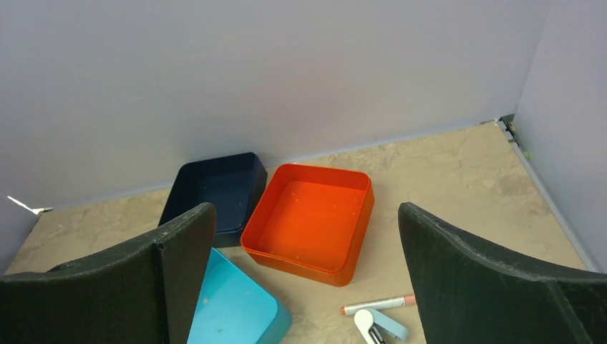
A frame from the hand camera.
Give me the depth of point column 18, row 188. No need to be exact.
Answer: roughly 75 centimetres
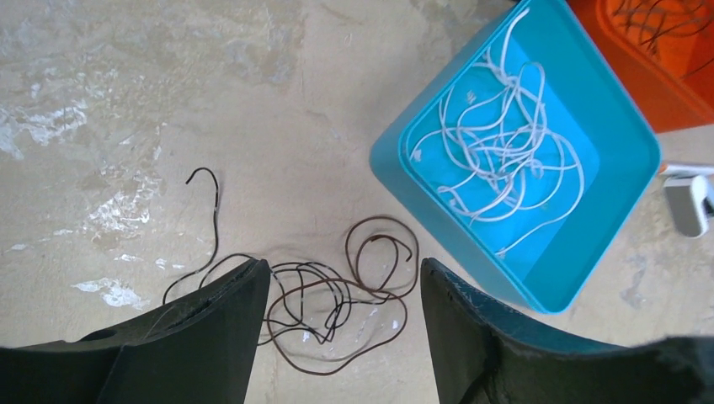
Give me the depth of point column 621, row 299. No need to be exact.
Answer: roughly 37 centimetres
